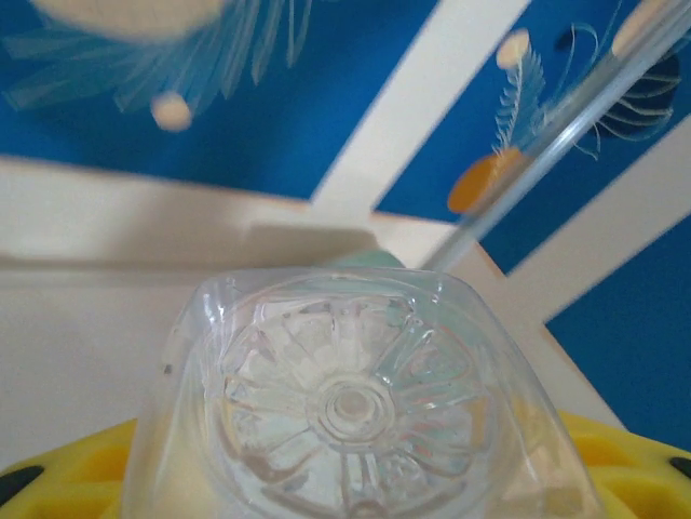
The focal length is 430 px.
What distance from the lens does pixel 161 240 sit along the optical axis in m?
0.549

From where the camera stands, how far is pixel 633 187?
680mm

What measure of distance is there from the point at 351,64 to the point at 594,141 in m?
0.488

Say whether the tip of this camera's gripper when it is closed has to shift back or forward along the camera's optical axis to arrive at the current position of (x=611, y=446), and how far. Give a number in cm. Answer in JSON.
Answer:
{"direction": "back", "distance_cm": 2.6}

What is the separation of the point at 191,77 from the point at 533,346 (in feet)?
2.340

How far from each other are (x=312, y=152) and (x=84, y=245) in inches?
11.73

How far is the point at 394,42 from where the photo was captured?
1.568ft

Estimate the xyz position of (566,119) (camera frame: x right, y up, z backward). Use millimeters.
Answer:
(382, 241, -730)

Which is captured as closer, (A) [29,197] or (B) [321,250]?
(A) [29,197]

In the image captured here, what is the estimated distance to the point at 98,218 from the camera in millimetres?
481

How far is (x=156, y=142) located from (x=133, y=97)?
2.15 inches

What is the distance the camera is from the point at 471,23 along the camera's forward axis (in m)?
0.504

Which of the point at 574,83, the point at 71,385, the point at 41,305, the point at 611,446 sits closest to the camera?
the point at 611,446

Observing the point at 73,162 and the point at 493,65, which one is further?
the point at 493,65

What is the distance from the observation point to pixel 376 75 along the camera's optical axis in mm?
502

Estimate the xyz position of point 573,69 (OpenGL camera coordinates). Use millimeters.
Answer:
(356, 295, -657)

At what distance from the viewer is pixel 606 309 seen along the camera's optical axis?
0.703 metres

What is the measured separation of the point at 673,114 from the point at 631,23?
15.1 cm

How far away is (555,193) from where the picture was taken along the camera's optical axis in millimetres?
770

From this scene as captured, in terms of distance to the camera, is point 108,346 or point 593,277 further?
point 593,277

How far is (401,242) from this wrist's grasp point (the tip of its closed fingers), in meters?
0.751

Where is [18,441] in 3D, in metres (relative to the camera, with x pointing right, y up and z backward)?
(-0.278, -0.155, -0.358)

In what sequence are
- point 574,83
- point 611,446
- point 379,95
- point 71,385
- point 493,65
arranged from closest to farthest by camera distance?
1. point 611,446
2. point 71,385
3. point 379,95
4. point 493,65
5. point 574,83

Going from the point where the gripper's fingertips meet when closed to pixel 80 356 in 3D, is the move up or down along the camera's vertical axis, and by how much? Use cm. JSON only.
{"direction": "down", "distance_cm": 6.5}

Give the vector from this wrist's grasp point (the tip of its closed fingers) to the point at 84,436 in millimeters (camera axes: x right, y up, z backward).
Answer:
(-241, -128, -292)

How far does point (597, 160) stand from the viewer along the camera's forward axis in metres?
0.718

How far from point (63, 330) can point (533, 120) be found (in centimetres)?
74.0
